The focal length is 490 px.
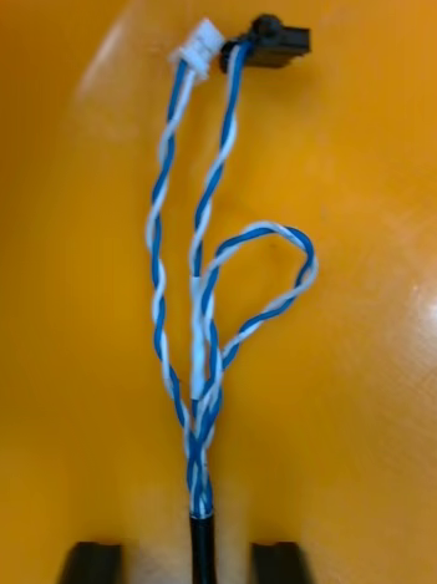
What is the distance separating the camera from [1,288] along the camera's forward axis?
89 mm

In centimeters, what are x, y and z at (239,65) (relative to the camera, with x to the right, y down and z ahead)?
(0.3, -3.6, 8.0)

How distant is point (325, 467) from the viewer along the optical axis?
9.7 centimetres

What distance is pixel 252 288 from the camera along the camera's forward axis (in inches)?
3.56

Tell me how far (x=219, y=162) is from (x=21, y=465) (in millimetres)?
70

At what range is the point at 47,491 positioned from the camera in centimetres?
9.6

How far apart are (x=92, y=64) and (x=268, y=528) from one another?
0.09m

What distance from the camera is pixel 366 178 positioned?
0.290 feet

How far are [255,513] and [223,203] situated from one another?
0.203ft

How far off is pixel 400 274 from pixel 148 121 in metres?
0.05

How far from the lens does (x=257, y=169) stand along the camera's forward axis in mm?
87

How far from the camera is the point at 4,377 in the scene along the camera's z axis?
0.09 metres

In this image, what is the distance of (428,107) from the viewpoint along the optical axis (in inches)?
3.42

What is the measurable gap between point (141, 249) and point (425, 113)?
2.13 inches

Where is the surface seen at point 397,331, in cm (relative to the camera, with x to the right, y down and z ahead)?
(3.3, 0.8, 9.3)

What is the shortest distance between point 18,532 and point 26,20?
98 millimetres

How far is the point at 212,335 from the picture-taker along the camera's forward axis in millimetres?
90

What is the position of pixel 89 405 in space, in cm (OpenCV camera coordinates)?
(-2.5, 2.2, 9.3)
